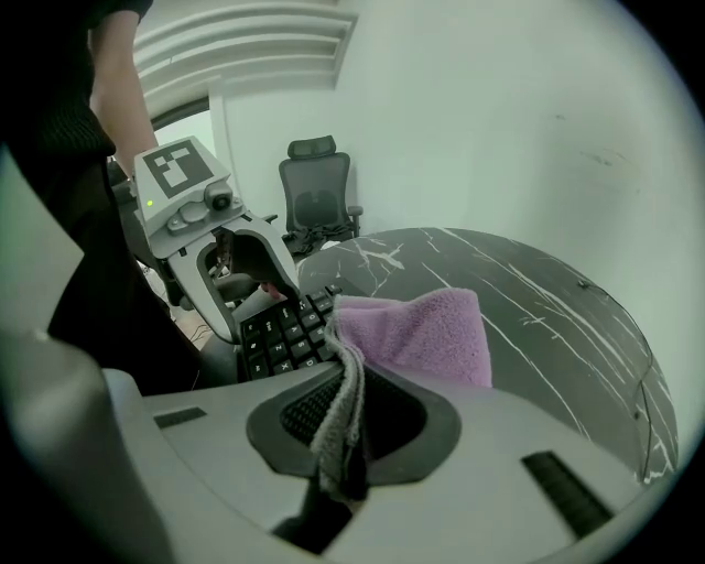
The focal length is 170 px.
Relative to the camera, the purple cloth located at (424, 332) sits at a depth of 0.10m.
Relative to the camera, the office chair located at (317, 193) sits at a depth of 1.07m.
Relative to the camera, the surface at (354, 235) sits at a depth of 1.06m.
